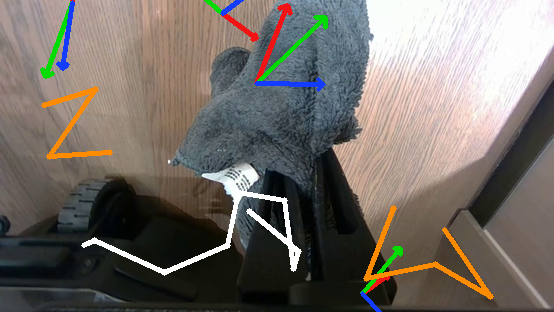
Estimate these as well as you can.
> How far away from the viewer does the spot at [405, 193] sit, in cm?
Approx. 55 cm
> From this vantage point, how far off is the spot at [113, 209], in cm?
Approx. 49 cm
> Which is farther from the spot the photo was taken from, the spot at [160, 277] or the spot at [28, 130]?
The spot at [28, 130]
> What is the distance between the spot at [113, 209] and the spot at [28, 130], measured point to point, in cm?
Approx. 21 cm
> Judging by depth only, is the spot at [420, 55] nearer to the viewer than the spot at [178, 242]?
Yes
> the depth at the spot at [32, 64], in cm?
Approx. 43 cm
